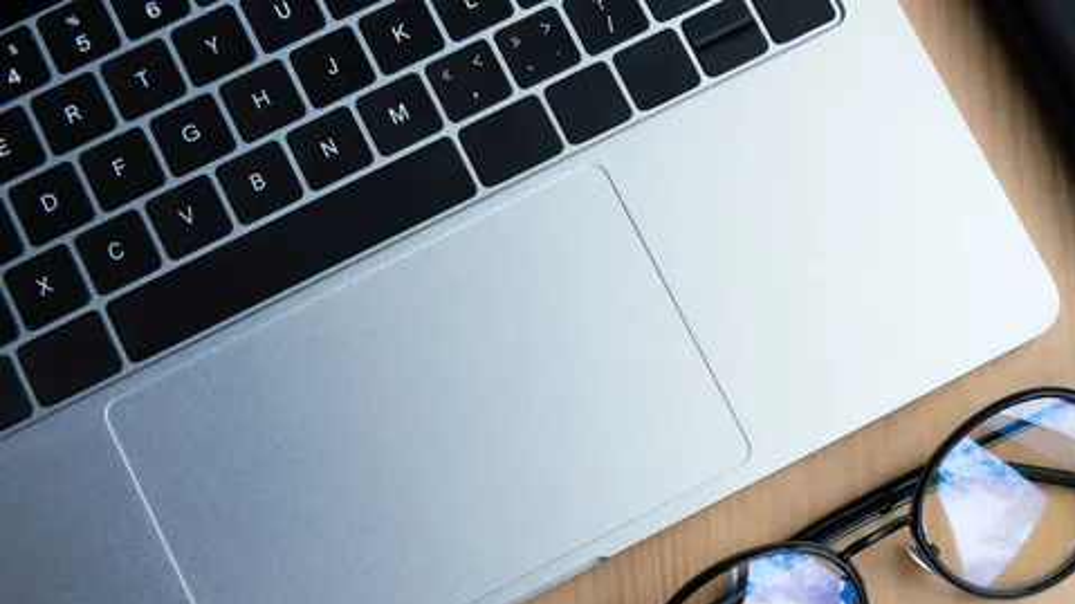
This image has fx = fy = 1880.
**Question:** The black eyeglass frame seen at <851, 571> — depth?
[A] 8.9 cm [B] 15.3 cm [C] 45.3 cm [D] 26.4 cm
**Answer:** C

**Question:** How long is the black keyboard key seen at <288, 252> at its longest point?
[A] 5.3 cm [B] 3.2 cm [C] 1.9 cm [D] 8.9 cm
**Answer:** D

